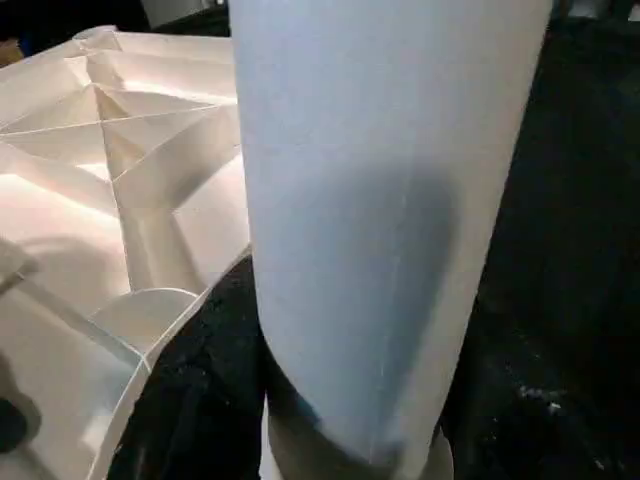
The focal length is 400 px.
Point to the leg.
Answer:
[390,200]

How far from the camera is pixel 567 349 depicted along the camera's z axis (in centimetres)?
19.1

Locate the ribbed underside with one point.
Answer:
(121, 150)
